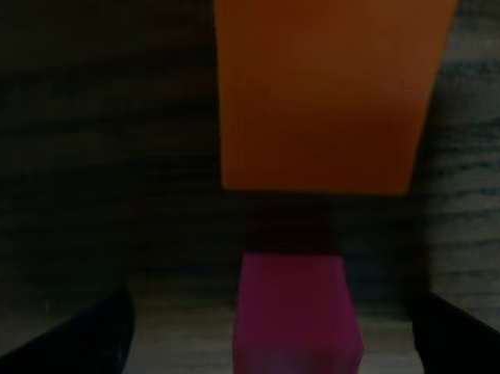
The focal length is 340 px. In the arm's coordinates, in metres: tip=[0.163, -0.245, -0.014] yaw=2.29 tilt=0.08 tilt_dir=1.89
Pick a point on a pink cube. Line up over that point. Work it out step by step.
Pink cube: pixel (295, 311)
Going straight down, the gripper lands at: (272, 311)
Gap right in the image: about 0.005 m
Gap up in the image: about 0.022 m
Image right, in the arm's axes = (cos(yaw), sin(yaw)) = (cos(2.29), sin(2.29)) = (-0.659, 0.752)
Image up, in the arm's axes = (-sin(yaw), cos(yaw)) = (-0.752, -0.659)
Move = gap right * image right + gap up * image up = 0.005 * (-0.659, 0.752) + 0.022 * (-0.752, -0.659) = (-0.020, -0.011) m
Target = tip + move = (0.163, -0.245) + (-0.020, -0.011) = (0.143, -0.256) m
Length of the move = sqrt((-0.020)^2 + (-0.011)^2) = 0.023 m
Lined up to begin with (within 0.02 m)? 0.023 >= 0.02, so no
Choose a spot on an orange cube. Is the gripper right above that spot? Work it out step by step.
Orange cube: pixel (322, 93)
Going straight down, the gripper lands at: (272, 311)
Gap right in the image: about 0.007 m
Gap up in the image: about 0.068 m
Image right, in the arm's axes = (cos(yaw), sin(yaw)) = (cos(2.29), sin(2.29)) = (-0.659, 0.752)
Image up, in the arm's axes = (-sin(yaw), cos(yaw)) = (-0.752, -0.659)
Move = gap right * image right + gap up * image up = 0.007 * (-0.659, 0.752) + 0.068 * (-0.752, -0.659) = (-0.056, -0.040) m
Target = tip + move = (0.163, -0.245) + (-0.056, -0.040) = (0.107, -0.285) m
Length of the move = sqrt((-0.056)^2 + (-0.040)^2) = 0.069 m
Lined up (within 0.02 m)? 0.069 >= 0.02, so no
